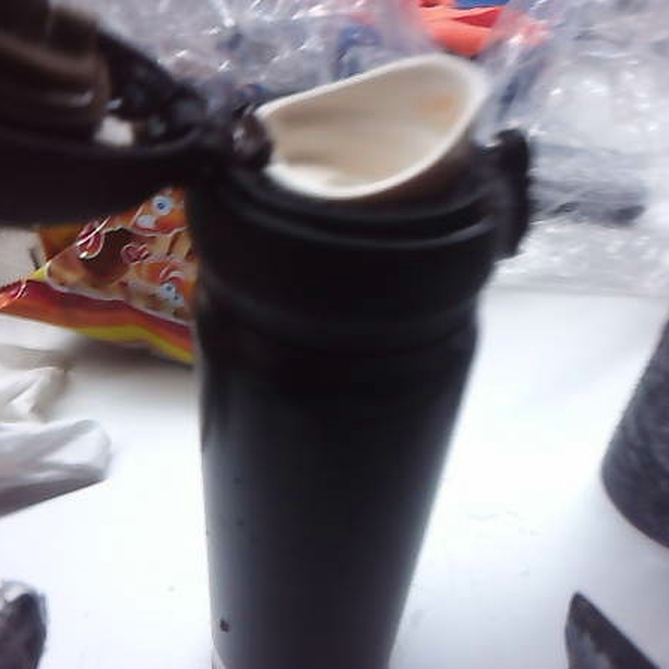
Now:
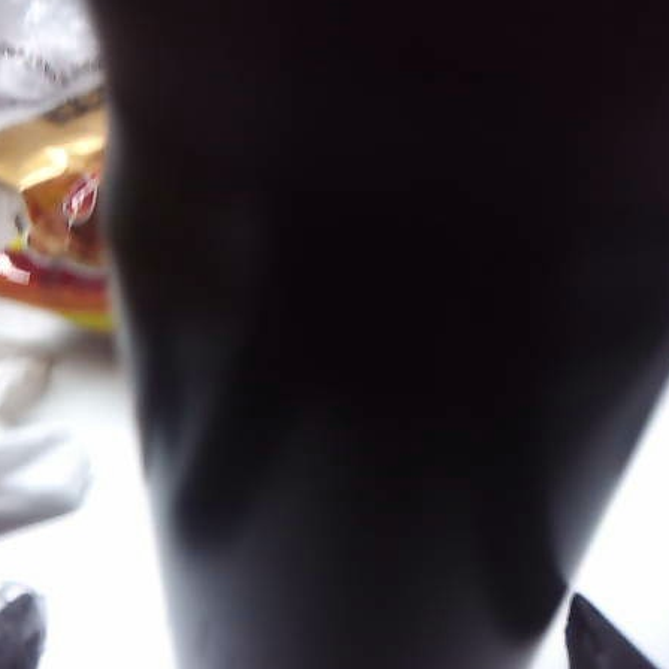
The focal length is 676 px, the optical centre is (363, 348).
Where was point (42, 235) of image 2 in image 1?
[60, 269]
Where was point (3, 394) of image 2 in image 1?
[37, 394]
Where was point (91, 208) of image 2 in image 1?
[100, 248]
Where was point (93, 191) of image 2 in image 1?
[101, 235]
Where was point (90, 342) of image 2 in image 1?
[100, 351]
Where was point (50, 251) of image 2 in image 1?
[67, 282]
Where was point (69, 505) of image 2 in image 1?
[96, 477]
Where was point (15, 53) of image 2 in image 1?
hidden
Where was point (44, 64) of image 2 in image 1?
hidden
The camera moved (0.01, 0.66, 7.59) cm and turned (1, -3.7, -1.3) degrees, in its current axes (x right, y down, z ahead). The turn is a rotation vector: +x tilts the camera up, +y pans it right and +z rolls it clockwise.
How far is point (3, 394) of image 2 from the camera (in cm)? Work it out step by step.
In image 1: (37, 394)
Lens distortion: small
With the camera's turn undone = (37, 394) rotated by (-1, 3.7, 1.3) degrees = (88, 398)
Shift in x = 88 - 3 = 85 px
Pixels from centre = 88 - 363 = -275 px
Depth = (focal length * move right - pixels from centre * move ahead) / shift = (676 * 0.01 - (-275) * 7.59) / 85 = (6.76 - (-2087.25)) / 85 = 2094.01 / 85 = 24.6 cm
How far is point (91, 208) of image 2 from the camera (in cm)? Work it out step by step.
In image 1: (100, 248)
Lens distortion: small
With the camera's turn undone = (100, 248) rotated by (-1, 3.7, 1.3) degrees = (152, 257)
Shift in x = 152 - 91 = 61 px
Pixels from centre = 152 - 363 = -211 px
Depth = (focal length * move right - pixels from centre * move ahead) / shift = (676 * 0.01 - (-211) * 7.59) / 61 = (6.76 - (-1601.49)) / 61 = 1608.25 / 61 = 26.4 cm
